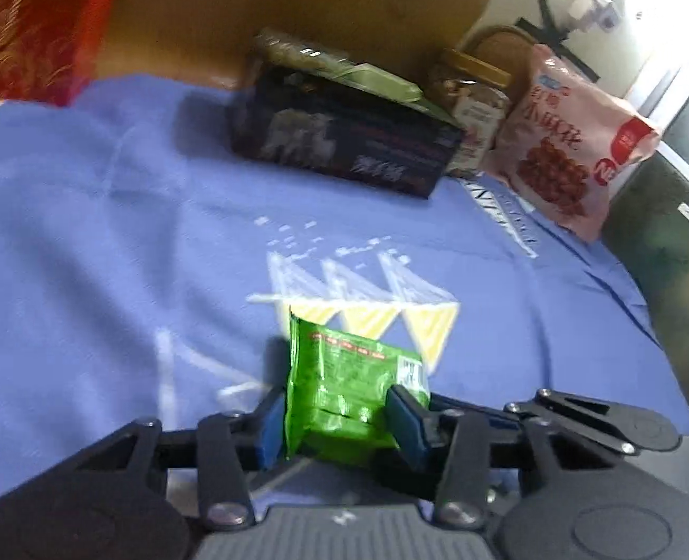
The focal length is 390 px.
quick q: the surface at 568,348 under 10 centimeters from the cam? No.
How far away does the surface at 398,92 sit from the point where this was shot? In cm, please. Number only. 36.6
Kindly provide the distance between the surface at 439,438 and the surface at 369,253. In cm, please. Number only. 18.7
